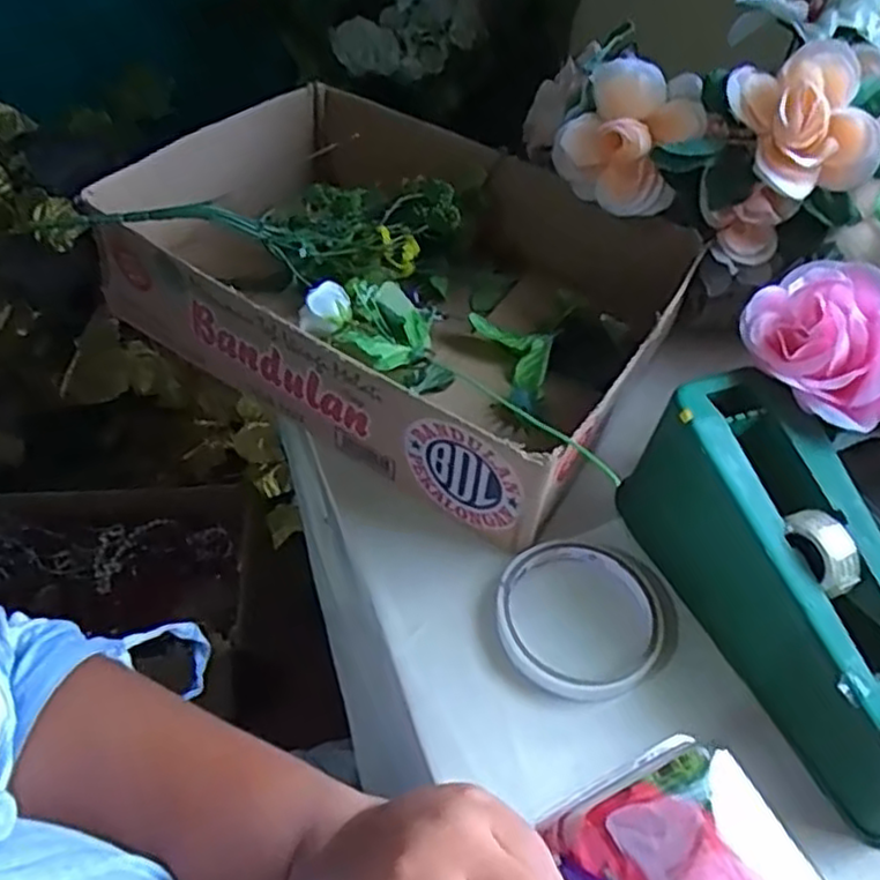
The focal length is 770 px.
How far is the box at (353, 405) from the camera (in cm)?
55.2
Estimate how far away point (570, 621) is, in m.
0.40
